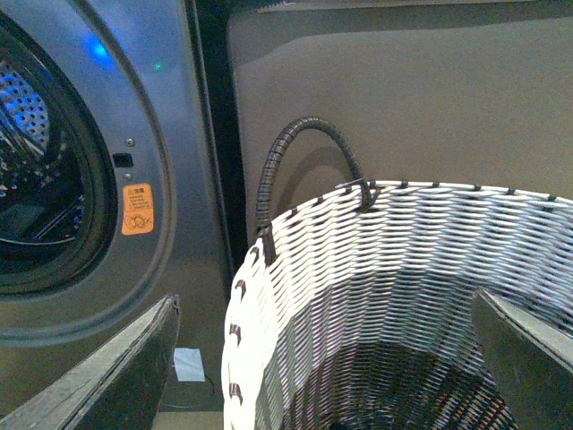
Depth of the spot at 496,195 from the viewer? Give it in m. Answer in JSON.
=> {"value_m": 0.384}
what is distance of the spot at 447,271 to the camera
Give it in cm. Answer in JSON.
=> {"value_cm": 43.7}
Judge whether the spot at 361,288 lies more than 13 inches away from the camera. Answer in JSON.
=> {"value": true}
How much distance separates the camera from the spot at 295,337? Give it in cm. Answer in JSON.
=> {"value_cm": 39.8}
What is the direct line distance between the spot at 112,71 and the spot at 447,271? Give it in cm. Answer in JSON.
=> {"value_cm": 42.4}
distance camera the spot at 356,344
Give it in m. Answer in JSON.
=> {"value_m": 0.496}
